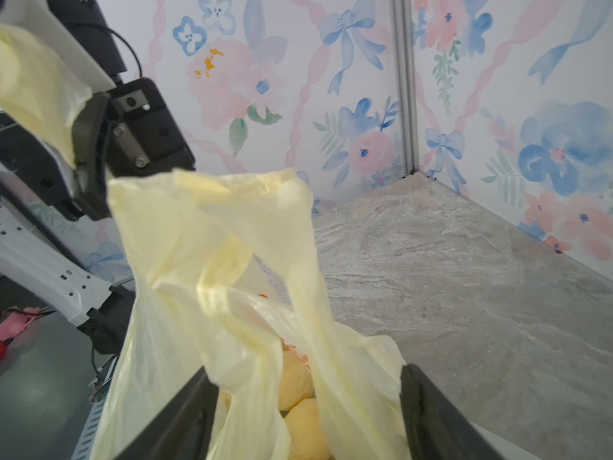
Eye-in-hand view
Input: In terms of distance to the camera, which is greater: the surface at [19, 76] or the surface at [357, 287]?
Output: the surface at [357, 287]
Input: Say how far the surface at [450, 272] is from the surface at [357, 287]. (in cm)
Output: 17.0 centimetres
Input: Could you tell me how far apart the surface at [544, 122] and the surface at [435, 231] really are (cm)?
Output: 24.3 centimetres
